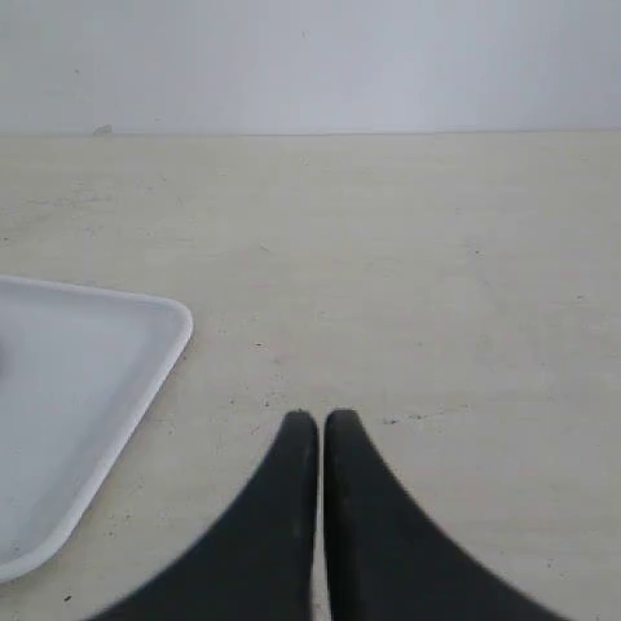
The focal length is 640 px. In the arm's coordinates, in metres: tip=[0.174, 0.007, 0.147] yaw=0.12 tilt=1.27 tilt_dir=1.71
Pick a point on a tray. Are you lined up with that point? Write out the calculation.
Tray: pixel (74, 428)
Spot straight below the gripper: below the picture
Offset right in the picture ≈ -0.139 m
Offset up in the picture ≈ 0.151 m
Picture right, in the arm's axes = (cos(yaw), sin(yaw)) = (cos(0.12), sin(0.12)) = (0.993, 0.120)
Picture up, in the arm's axes = (-sin(yaw), cos(yaw)) = (-0.120, 0.993)
Move = offset right × picture right + offset up × picture up = -0.139 × (0.993, 0.120) + 0.151 × (-0.120, 0.993) = (-0.156, 0.133) m
Target = tip + move = (0.174, 0.007) + (-0.156, 0.133) = (0.018, 0.140) m
Distance to move = √((-0.156)² + 0.133²) = 0.205 m
Lined up (within 0.02 m)? 0.205 ≥ 0.02, so no
